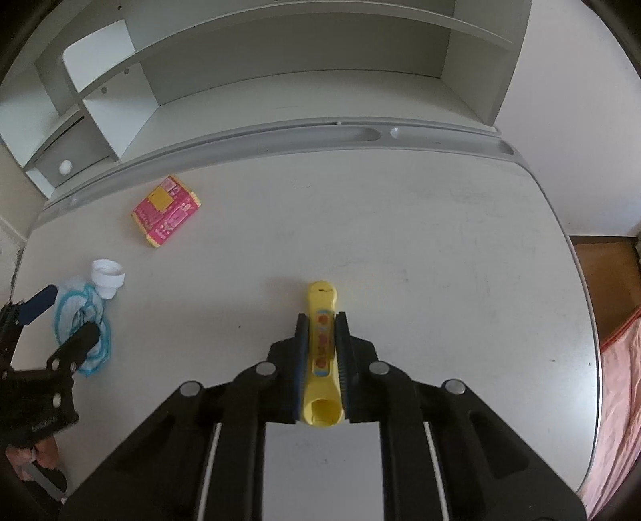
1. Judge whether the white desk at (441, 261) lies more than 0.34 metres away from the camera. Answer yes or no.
no
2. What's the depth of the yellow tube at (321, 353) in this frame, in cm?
11.1 centimetres
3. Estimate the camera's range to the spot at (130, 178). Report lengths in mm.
201 millimetres
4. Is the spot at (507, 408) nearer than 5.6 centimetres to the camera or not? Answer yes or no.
no
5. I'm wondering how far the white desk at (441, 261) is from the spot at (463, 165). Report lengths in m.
0.107 metres
